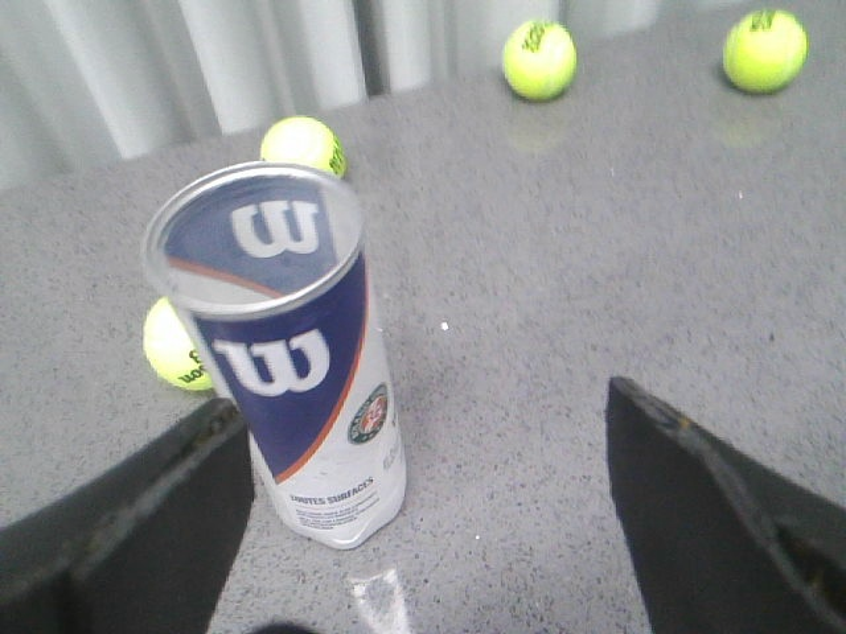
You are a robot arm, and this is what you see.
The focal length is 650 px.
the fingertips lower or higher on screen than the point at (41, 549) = higher
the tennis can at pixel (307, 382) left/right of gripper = left
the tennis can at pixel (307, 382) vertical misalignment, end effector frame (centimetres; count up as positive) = -3.8
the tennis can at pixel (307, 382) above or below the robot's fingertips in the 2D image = above
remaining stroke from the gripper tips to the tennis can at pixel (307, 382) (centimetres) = 10.5
